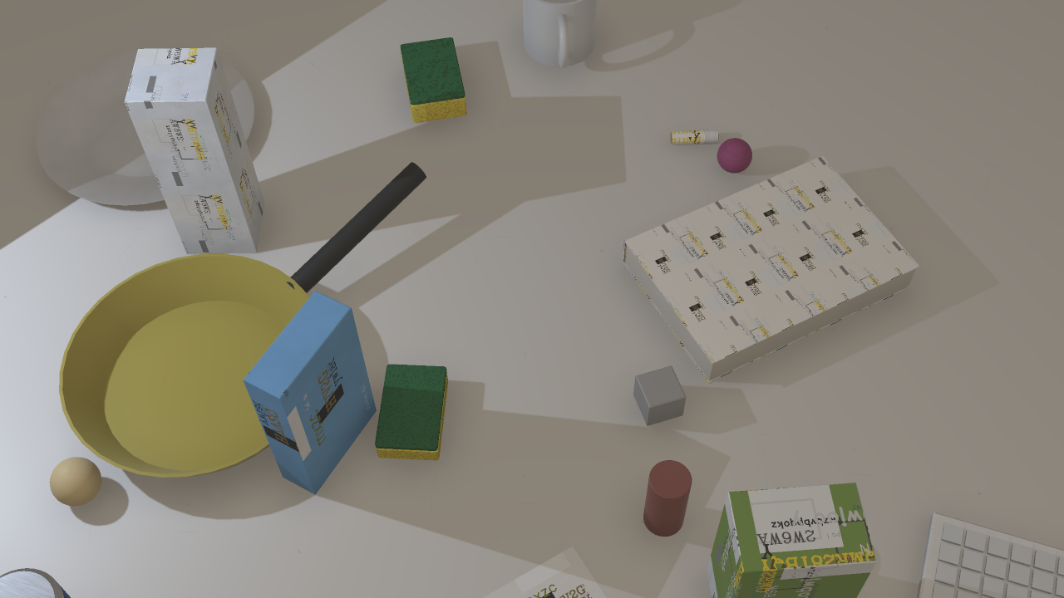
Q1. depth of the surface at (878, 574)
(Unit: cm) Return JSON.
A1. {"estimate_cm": 101.8}

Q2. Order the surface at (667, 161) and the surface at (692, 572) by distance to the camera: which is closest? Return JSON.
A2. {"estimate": "surface at (692, 572)"}

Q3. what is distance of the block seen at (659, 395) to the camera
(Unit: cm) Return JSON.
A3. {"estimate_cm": 108.0}

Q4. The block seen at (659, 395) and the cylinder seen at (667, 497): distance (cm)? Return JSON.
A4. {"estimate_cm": 12.6}

